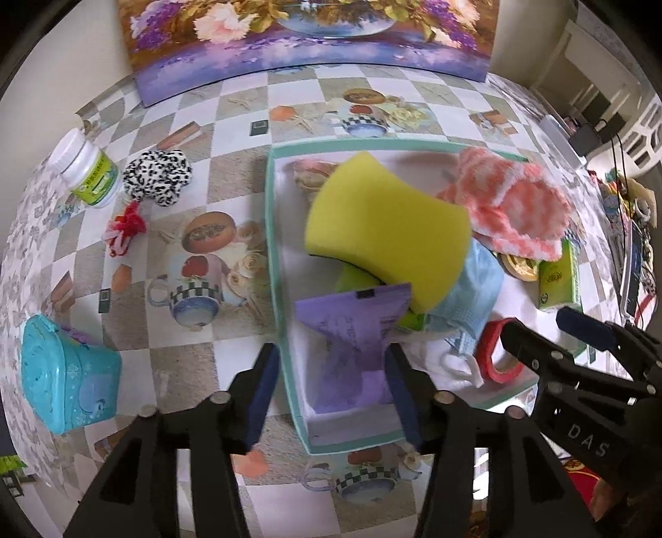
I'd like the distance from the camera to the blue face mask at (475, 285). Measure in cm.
About 16.7 cm.
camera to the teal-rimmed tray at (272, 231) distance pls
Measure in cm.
Its depth is about 17.6 cm.
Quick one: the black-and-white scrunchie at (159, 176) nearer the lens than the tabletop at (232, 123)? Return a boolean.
True
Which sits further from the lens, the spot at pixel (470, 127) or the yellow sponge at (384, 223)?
The spot at pixel (470, 127) sits farther back.
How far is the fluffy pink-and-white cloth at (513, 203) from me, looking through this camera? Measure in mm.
Estimated at 143 mm.
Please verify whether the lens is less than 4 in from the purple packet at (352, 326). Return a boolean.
False
